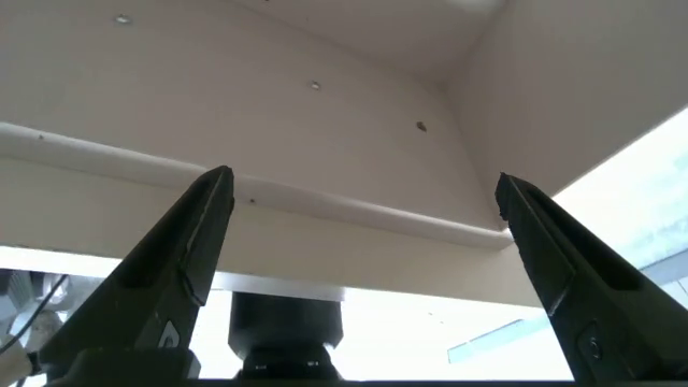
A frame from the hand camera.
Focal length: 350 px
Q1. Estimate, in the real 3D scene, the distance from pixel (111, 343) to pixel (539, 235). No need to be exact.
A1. 11 centimeters

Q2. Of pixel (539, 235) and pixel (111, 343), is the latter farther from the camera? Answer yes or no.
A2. No

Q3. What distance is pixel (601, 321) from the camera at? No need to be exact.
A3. 8 centimeters

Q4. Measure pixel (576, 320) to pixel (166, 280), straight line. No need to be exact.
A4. 10 centimeters

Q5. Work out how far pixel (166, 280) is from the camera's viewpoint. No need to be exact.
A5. 8 centimeters

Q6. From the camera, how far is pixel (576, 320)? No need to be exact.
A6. 9 centimeters

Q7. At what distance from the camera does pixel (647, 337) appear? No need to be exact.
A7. 7 centimeters

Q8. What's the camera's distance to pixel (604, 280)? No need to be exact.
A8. 9 centimeters

